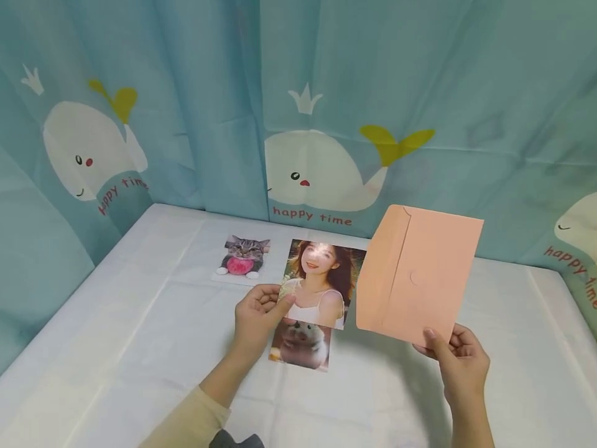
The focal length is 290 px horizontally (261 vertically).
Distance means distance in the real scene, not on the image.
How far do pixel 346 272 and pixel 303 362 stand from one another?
0.691ft

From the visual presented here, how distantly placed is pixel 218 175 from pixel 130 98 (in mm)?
211

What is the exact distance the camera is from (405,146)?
484 millimetres

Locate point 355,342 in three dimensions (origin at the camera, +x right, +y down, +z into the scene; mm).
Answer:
(102, 235, 526)

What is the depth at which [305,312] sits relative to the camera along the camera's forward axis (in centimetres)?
41.7

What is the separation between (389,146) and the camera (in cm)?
48.7

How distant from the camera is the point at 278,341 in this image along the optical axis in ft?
1.698

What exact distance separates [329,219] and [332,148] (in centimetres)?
20.4

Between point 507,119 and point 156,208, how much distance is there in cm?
74.9

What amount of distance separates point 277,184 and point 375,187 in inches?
7.71

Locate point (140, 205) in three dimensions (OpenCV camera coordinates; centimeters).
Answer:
(-40.3, -5.3, 74.8)

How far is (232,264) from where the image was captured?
62.9 centimetres

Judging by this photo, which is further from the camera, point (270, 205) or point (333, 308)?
point (270, 205)

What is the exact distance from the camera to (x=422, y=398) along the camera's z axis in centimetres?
47.3

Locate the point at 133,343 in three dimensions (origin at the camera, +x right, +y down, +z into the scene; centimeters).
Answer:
(-27.9, 22.5, 49.9)

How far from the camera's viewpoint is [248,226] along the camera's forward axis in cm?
71.8

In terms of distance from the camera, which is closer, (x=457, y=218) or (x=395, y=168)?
(x=457, y=218)

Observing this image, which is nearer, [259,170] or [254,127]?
[254,127]

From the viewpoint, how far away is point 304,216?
682 millimetres

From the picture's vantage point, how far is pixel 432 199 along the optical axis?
0.571 meters

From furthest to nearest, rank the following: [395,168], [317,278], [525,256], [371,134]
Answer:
[525,256], [395,168], [371,134], [317,278]

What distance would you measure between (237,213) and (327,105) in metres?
0.373

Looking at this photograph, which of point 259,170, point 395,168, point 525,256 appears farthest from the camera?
point 525,256
